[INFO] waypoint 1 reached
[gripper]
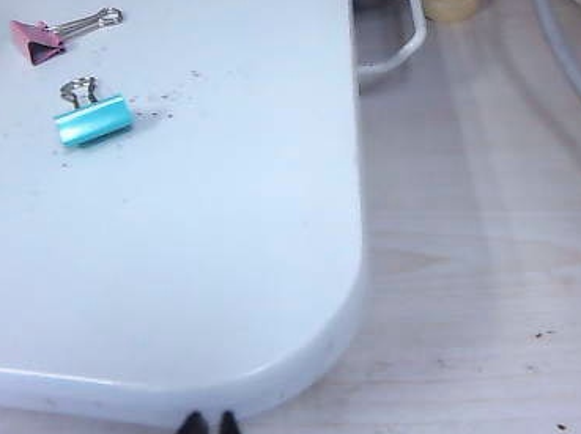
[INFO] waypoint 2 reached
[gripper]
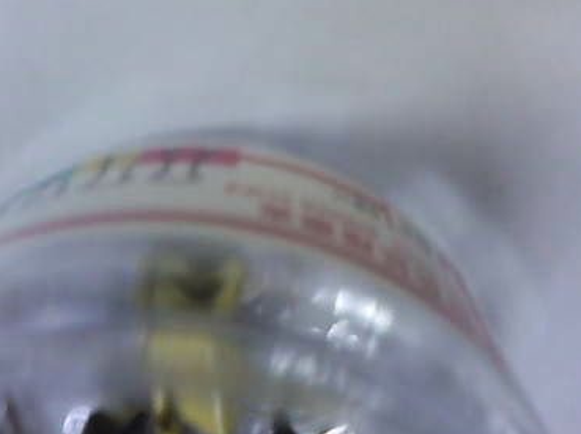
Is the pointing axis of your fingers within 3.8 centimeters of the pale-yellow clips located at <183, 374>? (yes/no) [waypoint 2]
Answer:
Yes.
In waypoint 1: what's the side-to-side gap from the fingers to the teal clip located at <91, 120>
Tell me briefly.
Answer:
About 6.4 centimeters left, I think.
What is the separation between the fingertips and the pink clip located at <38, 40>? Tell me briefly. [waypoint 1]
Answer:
Estimated at 25.8 centimeters.
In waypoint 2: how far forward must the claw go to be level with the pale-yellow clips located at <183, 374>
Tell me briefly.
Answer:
Estimated 2.0 centimeters.
